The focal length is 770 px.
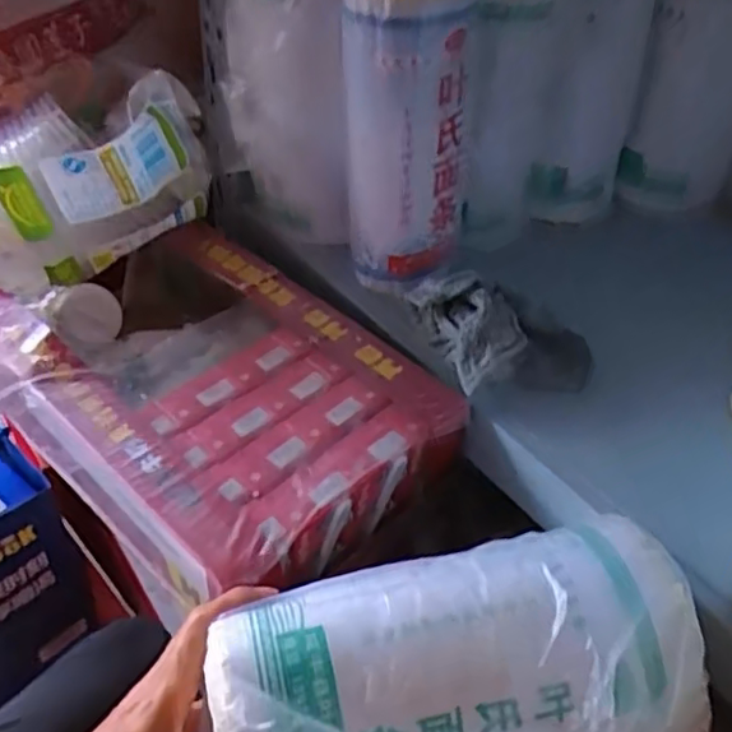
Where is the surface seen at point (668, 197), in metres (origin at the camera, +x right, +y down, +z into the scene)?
(0.273, -0.152, 0.698)

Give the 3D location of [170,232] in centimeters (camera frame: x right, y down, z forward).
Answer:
(-15.7, -10.7, 62.2)

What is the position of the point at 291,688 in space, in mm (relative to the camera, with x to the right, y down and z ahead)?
(-33, 144, 343)

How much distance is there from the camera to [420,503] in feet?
1.72

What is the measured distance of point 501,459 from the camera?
513 millimetres

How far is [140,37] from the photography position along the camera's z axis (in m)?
0.71

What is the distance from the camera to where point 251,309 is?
58.4cm

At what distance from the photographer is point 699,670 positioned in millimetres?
369

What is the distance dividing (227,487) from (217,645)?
117mm

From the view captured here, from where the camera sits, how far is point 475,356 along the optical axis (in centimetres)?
51.1

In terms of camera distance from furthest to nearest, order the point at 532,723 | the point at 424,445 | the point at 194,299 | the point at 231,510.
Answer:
the point at 194,299 → the point at 424,445 → the point at 231,510 → the point at 532,723

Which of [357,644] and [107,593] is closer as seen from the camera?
[357,644]

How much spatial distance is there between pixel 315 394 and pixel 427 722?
0.23m

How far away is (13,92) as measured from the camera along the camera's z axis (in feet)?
2.00

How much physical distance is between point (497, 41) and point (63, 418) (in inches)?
14.86

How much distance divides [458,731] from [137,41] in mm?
641

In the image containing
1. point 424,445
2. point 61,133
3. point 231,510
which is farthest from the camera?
point 61,133

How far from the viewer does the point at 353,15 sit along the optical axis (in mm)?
466

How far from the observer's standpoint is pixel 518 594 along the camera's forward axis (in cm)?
37.5

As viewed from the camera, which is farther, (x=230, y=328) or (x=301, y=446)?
(x=230, y=328)

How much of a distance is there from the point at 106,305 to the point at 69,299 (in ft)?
0.09

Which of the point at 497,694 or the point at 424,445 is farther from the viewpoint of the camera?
the point at 424,445

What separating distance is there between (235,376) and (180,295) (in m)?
0.13
